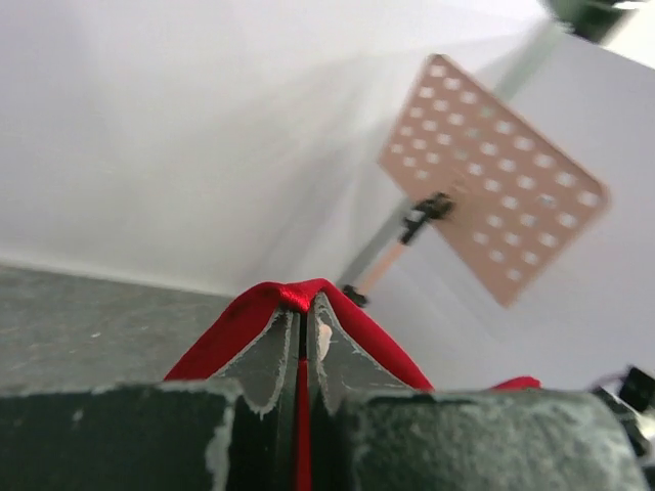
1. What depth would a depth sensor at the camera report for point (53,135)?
70.4 centimeters
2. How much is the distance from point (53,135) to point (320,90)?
48.3 centimeters
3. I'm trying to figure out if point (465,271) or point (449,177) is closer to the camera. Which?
point (449,177)
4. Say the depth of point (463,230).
81.4 centimeters
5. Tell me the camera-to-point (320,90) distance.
87.0 centimeters
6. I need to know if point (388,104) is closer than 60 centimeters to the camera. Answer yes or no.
no
